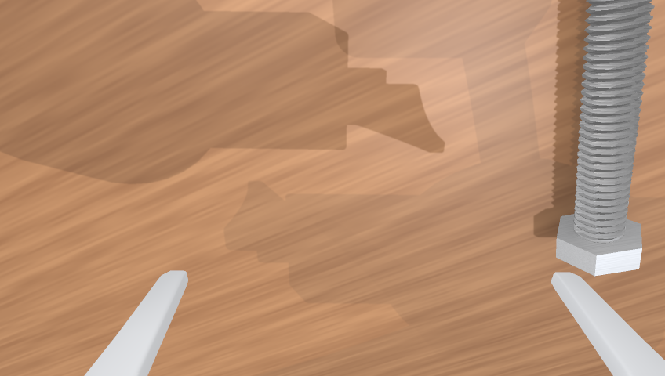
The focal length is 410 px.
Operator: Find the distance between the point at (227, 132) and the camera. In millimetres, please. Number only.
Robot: 145
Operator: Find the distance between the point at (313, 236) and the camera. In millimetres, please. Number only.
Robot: 165
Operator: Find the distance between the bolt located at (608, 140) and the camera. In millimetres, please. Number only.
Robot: 125
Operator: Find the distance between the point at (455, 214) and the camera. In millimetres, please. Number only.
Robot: 160
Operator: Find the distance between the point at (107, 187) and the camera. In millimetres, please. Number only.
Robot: 156
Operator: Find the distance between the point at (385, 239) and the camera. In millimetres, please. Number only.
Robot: 166
